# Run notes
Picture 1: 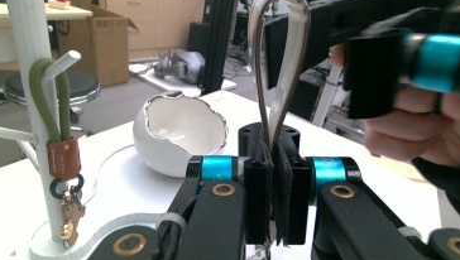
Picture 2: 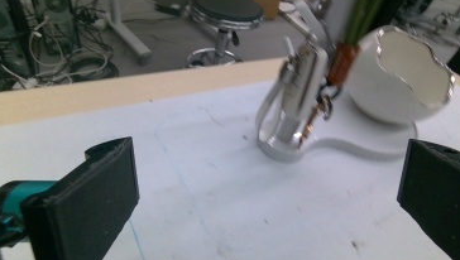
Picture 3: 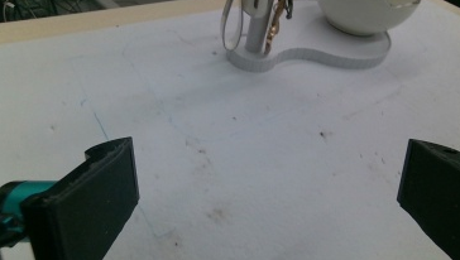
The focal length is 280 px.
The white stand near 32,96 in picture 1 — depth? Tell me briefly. Somewhere near 20.1cm.
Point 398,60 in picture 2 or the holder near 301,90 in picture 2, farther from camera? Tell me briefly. Point 398,60 in picture 2 is more distant.
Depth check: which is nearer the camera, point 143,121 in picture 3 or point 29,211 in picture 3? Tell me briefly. Point 29,211 in picture 3.
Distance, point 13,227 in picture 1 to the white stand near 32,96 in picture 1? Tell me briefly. Around 19.3cm.
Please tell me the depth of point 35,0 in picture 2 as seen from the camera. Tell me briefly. 123.9cm or so.
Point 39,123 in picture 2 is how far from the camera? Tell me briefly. Close to 28.4cm.
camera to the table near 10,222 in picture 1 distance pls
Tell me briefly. I'd say 31.0cm.
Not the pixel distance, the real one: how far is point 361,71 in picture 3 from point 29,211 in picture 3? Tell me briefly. approx 36.3cm
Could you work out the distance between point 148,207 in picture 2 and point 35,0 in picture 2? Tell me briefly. Around 142.0cm.
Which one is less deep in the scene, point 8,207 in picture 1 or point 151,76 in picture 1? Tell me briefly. Should be point 8,207 in picture 1.
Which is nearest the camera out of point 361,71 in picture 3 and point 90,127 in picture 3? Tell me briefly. Closer: point 90,127 in picture 3
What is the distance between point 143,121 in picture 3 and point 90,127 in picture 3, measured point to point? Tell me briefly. Around 4.2cm, point to point.
